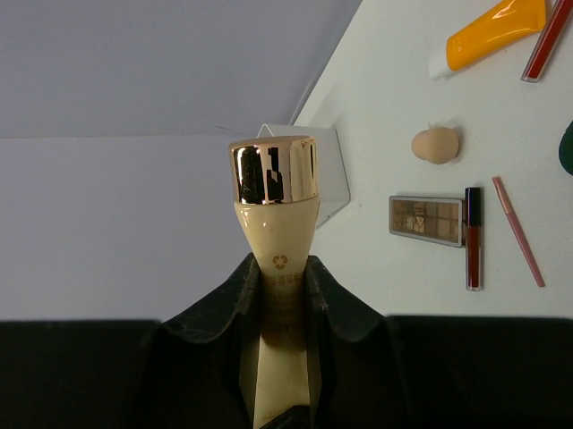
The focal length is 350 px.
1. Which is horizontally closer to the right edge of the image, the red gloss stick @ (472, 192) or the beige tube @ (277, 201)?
the red gloss stick
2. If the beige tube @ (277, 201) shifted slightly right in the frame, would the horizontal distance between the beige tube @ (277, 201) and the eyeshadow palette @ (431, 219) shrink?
yes
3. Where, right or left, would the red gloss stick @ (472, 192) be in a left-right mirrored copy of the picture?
left
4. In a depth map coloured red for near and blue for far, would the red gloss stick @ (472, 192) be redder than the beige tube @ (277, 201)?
no
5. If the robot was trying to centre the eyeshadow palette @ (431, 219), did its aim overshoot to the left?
yes
